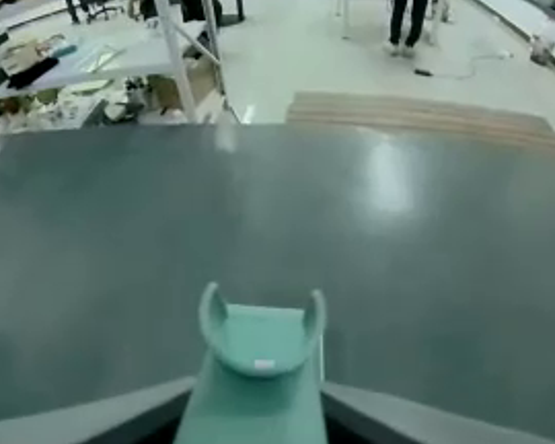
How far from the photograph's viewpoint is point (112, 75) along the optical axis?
1.300 meters

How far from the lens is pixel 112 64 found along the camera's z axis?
4.354ft

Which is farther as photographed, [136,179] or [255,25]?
[255,25]

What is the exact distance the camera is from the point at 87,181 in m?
1.256

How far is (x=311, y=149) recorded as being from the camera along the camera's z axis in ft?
4.264

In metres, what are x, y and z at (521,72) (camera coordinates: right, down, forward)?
(2.405, -1.454, 2.495)

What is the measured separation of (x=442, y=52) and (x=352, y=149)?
2.399 metres

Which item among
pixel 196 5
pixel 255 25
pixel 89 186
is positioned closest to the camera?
pixel 89 186

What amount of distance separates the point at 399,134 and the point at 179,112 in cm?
125.0

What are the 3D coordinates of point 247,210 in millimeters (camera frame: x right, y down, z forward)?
(-105, -40, 1098)

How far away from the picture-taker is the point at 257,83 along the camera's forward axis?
2.351 meters

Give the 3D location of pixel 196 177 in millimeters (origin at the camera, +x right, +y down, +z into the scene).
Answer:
(-327, -179, 1224)

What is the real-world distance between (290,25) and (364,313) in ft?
11.410

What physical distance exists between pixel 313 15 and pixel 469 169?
330.4cm

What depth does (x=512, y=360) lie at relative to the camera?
0.718 meters

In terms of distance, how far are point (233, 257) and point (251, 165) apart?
1.453 feet

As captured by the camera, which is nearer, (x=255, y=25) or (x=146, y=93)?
(x=146, y=93)

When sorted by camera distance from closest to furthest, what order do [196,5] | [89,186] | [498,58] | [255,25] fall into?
[89,186] → [196,5] → [498,58] → [255,25]

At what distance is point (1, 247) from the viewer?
40.95 inches

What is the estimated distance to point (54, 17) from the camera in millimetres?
5117

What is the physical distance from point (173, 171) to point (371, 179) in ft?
2.621

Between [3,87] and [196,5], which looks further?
[196,5]

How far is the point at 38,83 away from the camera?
4.390 feet
